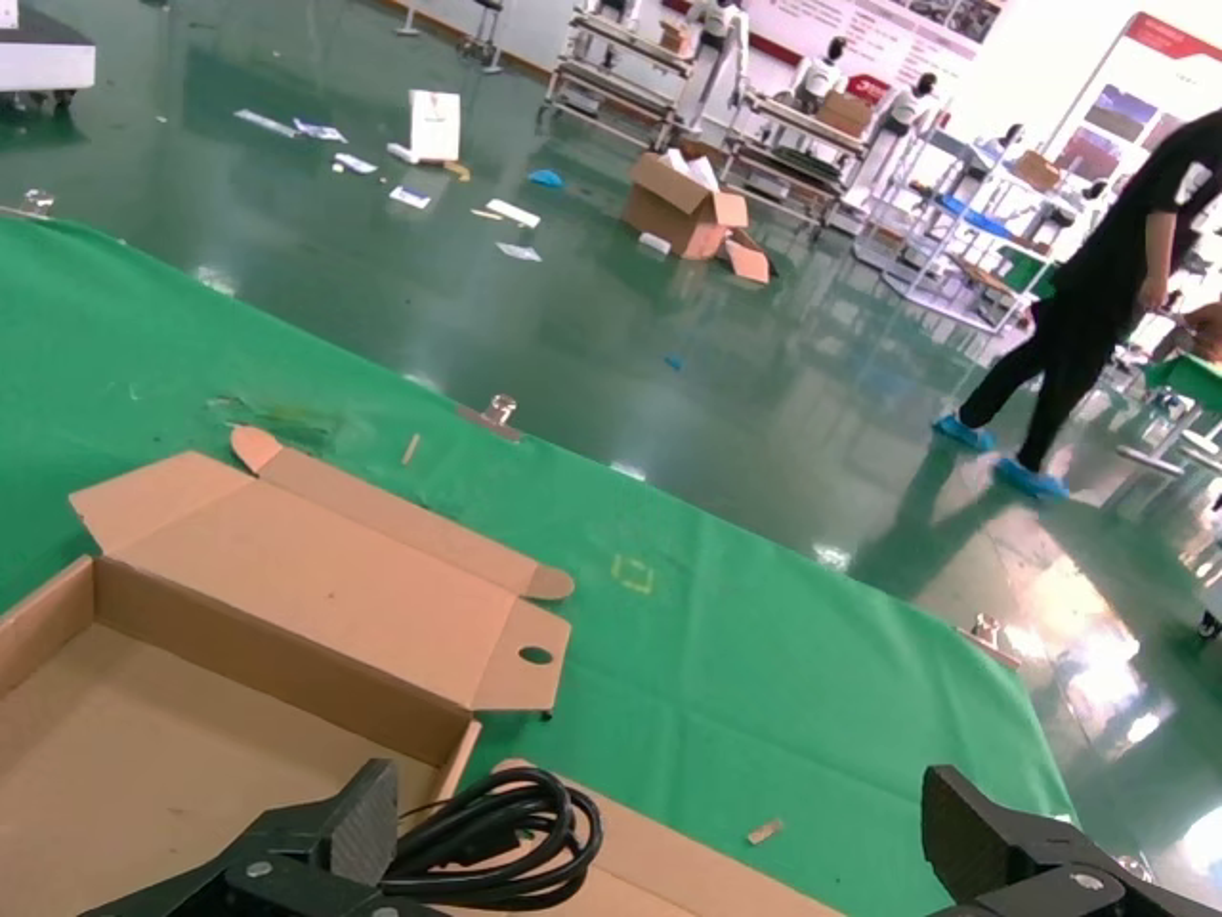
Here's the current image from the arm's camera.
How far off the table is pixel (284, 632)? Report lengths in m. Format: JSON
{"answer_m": 0.055}
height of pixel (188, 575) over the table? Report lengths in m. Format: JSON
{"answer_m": 0.051}
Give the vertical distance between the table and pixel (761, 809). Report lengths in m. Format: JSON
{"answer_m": 0.000}
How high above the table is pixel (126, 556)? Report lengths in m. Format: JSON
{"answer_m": 0.055}
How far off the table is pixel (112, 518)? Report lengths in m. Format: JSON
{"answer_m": 0.047}
